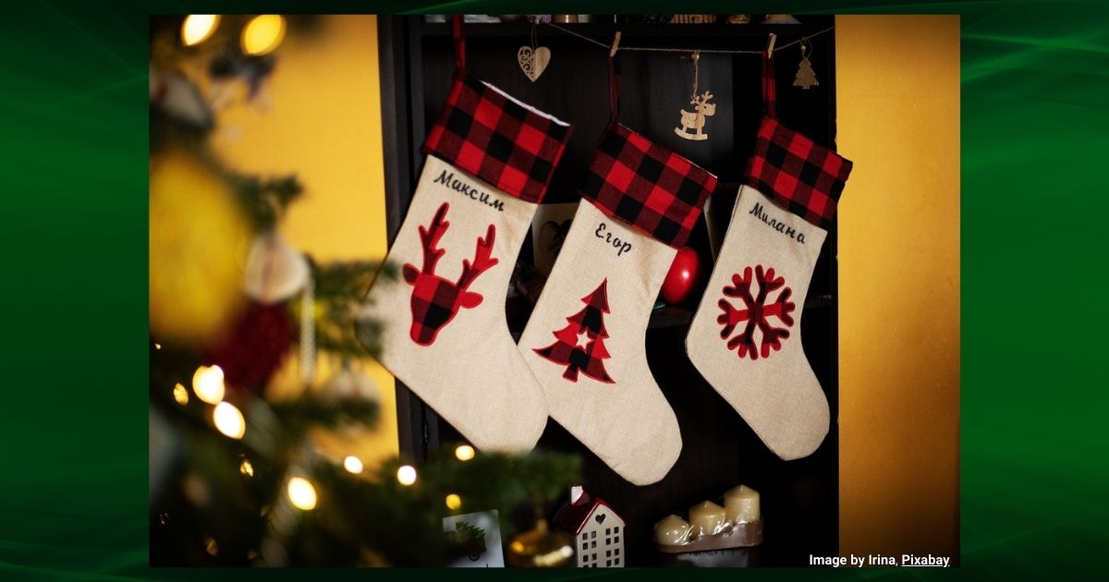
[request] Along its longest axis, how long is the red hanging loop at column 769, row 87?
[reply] 8 centimeters.
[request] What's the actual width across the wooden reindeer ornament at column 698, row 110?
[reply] 4 centimeters.
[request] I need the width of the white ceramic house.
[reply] 6 centimeters.
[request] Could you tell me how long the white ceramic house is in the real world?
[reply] 11 centimeters.
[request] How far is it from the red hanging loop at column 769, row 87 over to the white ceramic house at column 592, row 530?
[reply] 56 centimeters.
